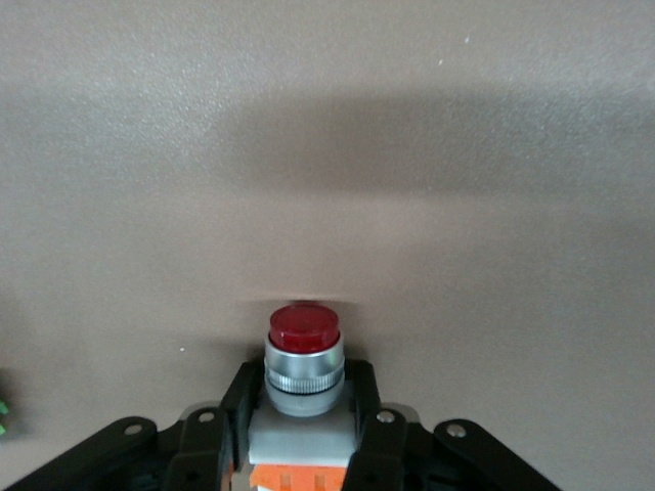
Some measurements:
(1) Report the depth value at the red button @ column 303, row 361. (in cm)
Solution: Approximately 12.7 centimeters.
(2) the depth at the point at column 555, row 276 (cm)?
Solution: Approximately 14.5 centimeters.
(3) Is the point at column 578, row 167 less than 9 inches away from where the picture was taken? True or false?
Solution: True.
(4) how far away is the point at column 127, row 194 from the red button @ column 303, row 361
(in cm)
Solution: Approximately 8.3 centimeters.
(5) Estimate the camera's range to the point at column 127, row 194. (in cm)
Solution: Approximately 13.7 centimeters.
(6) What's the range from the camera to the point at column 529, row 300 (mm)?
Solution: Approximately 148 millimeters.
